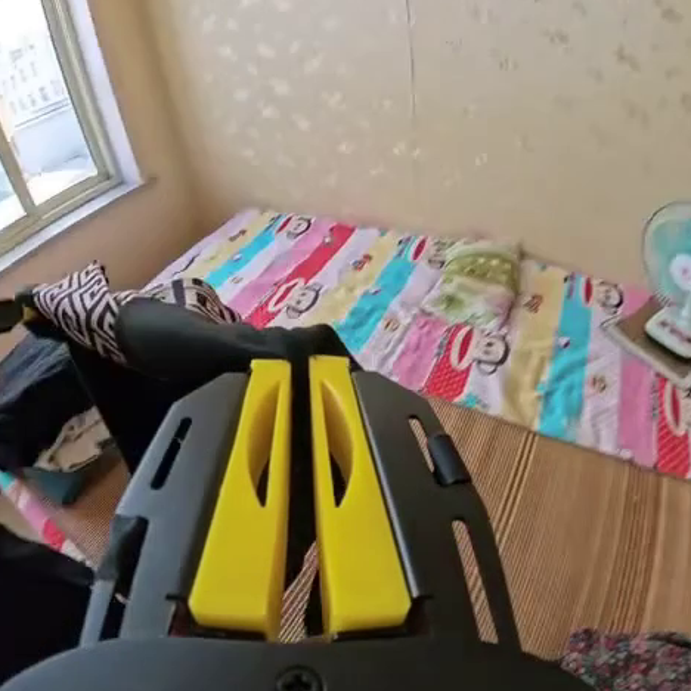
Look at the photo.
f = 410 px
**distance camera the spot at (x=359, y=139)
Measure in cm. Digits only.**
168

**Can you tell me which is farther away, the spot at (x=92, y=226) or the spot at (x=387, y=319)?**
spot at (x=92, y=226)

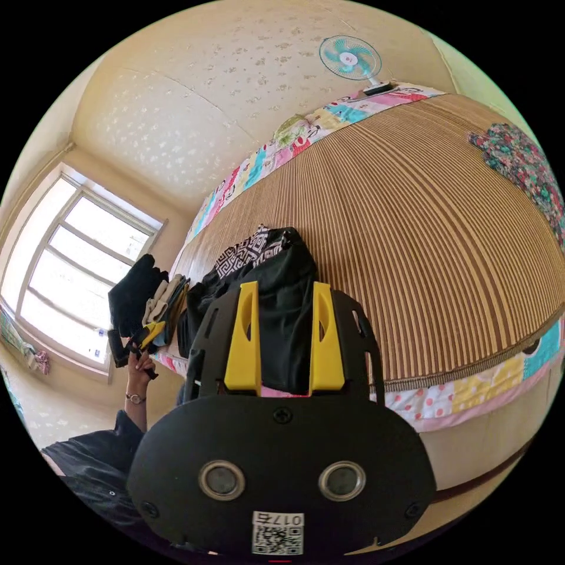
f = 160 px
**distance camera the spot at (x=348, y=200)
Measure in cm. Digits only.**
32

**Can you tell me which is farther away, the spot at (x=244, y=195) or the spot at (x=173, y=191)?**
spot at (x=173, y=191)

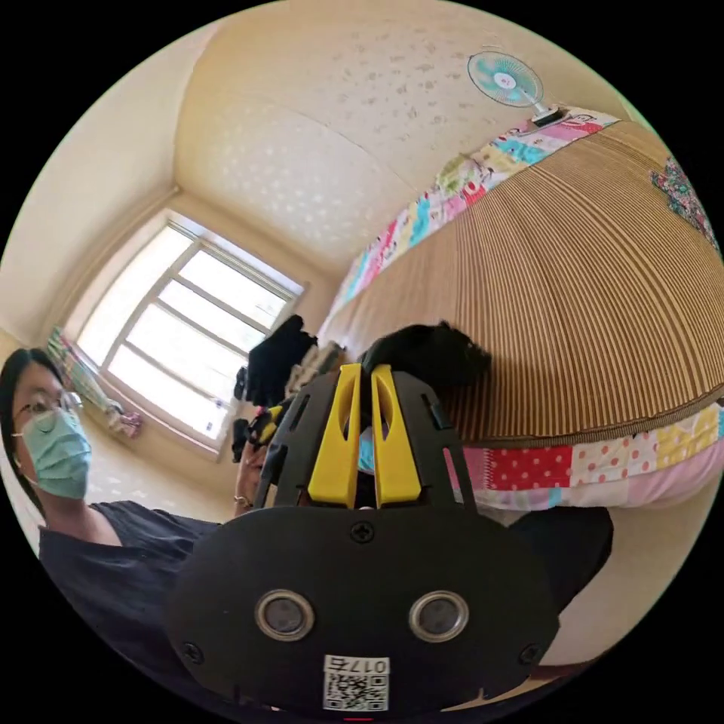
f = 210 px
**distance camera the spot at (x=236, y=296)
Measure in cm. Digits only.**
204

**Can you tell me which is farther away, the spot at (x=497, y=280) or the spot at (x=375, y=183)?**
spot at (x=375, y=183)

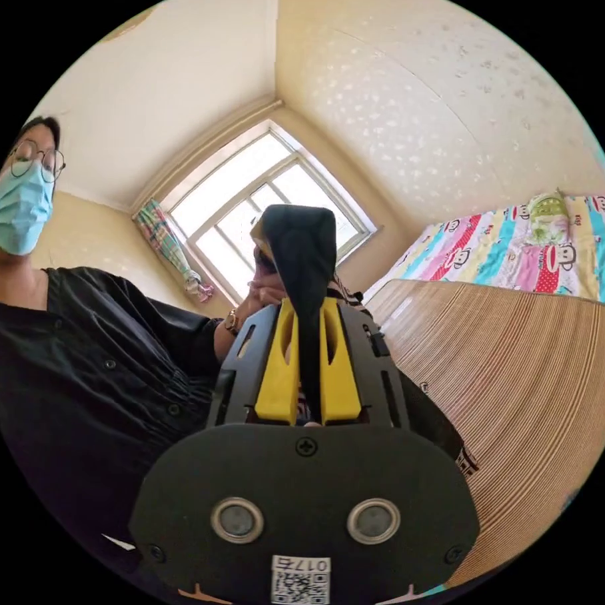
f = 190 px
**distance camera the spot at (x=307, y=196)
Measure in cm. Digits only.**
223

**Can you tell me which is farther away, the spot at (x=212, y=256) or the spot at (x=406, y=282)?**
spot at (x=212, y=256)

